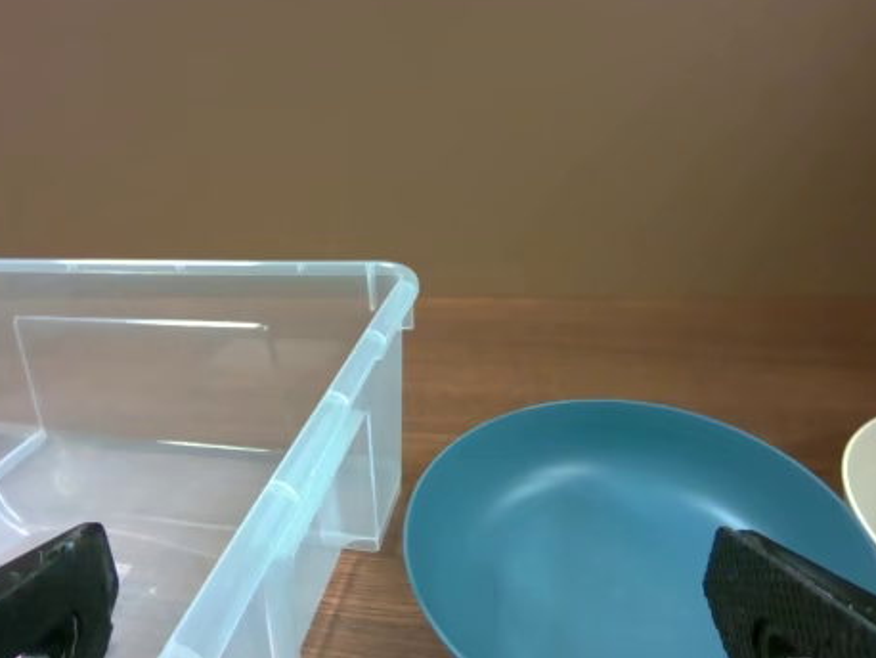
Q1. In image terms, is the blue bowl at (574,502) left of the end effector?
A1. no

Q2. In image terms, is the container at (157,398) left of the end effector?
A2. yes

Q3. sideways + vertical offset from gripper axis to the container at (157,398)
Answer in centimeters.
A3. 18.4 cm left, 14.6 cm down

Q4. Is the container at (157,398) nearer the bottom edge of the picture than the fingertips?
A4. no

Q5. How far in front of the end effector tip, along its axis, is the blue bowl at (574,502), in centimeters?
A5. 21.2 cm

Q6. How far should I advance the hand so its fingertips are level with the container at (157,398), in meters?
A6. 0.288 m

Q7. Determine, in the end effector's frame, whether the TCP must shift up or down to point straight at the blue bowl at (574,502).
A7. down

